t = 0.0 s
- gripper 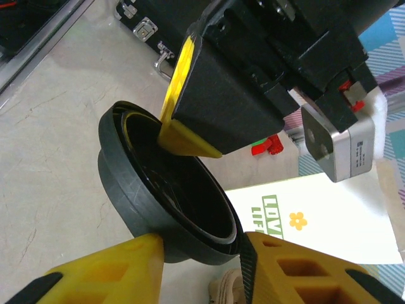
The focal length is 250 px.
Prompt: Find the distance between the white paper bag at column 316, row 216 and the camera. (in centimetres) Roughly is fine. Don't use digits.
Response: thirty-two centimetres

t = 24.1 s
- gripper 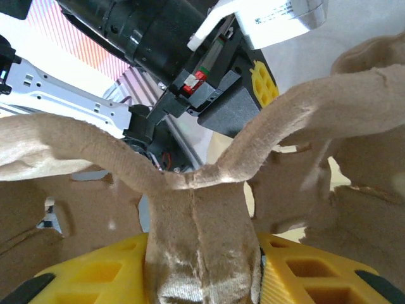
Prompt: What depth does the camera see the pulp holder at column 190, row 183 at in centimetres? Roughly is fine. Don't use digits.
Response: seven centimetres

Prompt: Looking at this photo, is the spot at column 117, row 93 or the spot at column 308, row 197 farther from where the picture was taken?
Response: the spot at column 117, row 93

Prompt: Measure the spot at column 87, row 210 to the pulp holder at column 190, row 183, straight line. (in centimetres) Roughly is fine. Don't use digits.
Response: seven centimetres

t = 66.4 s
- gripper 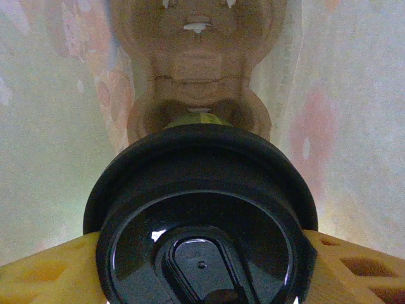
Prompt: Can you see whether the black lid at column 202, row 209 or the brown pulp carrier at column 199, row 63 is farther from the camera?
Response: the brown pulp carrier

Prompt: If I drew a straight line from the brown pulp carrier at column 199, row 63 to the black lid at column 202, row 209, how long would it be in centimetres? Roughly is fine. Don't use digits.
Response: eleven centimetres

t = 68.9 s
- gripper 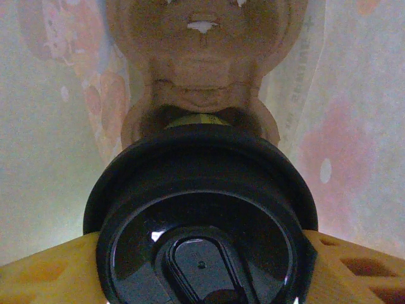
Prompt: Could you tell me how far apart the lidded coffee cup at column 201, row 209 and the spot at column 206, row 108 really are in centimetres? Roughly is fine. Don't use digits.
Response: nine centimetres

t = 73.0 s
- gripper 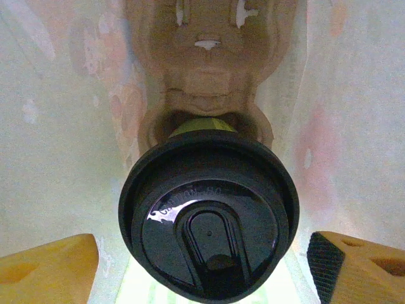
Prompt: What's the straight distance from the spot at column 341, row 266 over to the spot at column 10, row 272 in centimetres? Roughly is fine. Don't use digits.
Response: ten centimetres

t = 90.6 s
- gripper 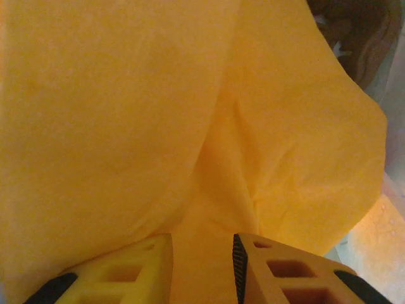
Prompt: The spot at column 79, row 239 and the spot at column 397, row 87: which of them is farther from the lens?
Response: the spot at column 397, row 87

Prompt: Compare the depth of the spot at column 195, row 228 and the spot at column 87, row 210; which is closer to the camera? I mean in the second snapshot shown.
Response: the spot at column 195, row 228

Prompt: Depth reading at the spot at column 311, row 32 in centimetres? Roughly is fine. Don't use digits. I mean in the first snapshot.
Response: eight centimetres

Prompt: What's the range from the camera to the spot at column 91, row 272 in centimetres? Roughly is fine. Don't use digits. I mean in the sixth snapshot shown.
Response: six centimetres

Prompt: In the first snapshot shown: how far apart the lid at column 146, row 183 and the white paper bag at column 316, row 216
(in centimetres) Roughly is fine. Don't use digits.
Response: thirty centimetres

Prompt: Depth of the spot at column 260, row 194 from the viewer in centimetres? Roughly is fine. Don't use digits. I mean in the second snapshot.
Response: eleven centimetres

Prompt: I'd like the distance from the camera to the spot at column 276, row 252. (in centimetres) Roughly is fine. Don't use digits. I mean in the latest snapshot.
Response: seven centimetres

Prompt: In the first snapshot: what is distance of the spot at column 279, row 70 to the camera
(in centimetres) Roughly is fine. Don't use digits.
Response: eleven centimetres

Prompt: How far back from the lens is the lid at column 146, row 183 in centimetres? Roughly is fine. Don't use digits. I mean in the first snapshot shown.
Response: eight centimetres

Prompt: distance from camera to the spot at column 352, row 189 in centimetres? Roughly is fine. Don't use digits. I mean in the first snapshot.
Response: thirty centimetres

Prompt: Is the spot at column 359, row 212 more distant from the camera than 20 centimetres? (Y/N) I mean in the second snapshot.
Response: N

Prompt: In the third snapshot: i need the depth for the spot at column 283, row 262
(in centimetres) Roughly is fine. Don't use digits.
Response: eight centimetres

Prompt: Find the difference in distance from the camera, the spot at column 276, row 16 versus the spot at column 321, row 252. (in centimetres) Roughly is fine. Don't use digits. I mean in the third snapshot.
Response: eight centimetres

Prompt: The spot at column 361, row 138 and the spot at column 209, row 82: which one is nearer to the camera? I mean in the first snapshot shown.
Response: the spot at column 209, row 82

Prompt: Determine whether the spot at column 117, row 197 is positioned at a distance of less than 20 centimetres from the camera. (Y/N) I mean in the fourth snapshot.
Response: Y

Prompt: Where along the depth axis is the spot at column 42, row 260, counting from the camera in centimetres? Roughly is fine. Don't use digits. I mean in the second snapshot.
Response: eleven centimetres

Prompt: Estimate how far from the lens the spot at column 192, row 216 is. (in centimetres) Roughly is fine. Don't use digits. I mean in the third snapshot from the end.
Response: eight centimetres

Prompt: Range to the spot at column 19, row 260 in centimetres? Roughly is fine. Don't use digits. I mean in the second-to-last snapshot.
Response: seven centimetres

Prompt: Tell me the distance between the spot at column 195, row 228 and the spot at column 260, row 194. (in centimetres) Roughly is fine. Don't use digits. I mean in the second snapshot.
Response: five centimetres

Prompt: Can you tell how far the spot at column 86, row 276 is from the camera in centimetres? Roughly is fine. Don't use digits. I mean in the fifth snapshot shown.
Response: nine centimetres

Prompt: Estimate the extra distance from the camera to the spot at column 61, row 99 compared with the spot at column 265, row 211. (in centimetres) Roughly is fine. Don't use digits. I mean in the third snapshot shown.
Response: eleven centimetres

